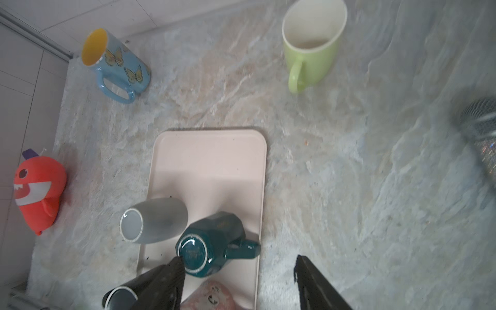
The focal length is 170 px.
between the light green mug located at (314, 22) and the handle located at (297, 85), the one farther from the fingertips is the light green mug.
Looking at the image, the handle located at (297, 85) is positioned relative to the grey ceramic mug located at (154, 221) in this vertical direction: up.
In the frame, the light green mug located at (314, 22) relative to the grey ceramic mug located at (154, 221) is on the right.
